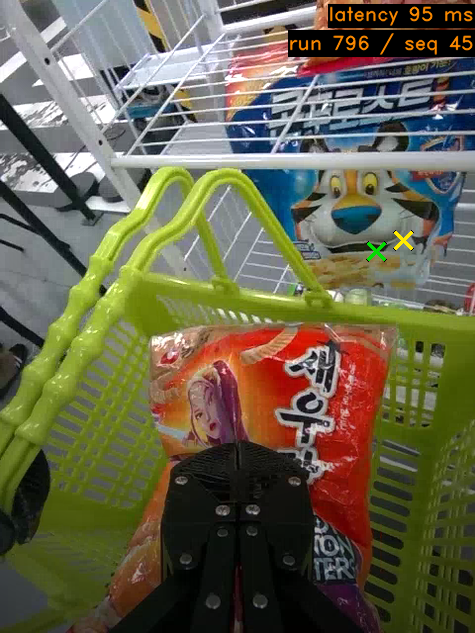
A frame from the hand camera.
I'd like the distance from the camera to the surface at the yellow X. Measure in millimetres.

approximately 452 mm

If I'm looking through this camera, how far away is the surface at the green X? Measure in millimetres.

approximately 473 mm

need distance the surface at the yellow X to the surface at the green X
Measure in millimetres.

approximately 33 mm

